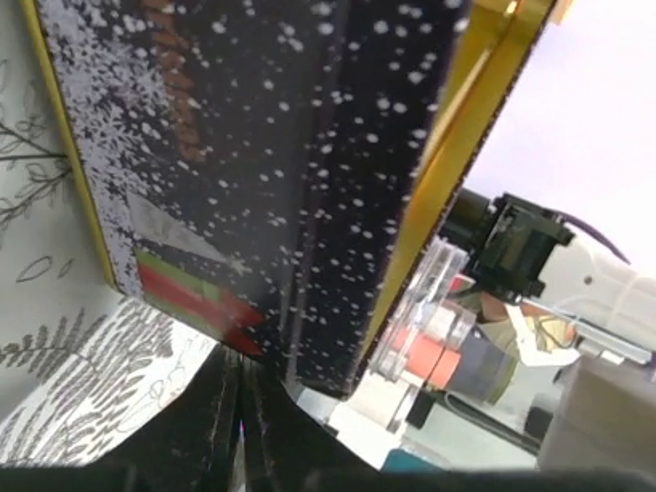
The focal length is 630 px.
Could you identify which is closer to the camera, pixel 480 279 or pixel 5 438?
pixel 5 438

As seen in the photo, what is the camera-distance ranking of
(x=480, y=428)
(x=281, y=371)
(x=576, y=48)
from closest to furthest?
(x=281, y=371)
(x=576, y=48)
(x=480, y=428)

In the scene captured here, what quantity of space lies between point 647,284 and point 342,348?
1.454 feet

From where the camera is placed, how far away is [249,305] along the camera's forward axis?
10.7 centimetres

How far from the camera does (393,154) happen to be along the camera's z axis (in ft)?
0.23

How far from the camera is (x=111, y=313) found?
143mm

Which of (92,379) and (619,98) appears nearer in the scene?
(92,379)

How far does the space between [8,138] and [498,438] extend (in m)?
3.21

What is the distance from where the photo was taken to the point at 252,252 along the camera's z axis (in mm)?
94

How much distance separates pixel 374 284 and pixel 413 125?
0.094ft

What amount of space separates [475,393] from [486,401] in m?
0.06

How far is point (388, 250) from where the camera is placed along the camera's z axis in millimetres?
82

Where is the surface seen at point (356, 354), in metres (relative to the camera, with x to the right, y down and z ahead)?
(0.005, 0.018, 0.105)

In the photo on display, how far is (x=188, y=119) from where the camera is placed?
3.07 inches

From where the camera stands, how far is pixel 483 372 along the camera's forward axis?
122.44 inches

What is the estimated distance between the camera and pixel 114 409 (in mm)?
170

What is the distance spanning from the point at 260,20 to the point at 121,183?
0.148 ft

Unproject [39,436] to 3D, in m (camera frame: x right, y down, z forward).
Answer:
(-0.067, 0.044, 0.136)

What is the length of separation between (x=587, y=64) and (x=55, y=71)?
766 mm

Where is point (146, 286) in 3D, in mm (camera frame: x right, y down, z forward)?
(-36, 8, 122)

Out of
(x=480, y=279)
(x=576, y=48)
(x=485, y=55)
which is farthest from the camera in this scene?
(x=576, y=48)

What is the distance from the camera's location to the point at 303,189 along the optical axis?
0.08 meters

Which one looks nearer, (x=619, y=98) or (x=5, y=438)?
(x=5, y=438)
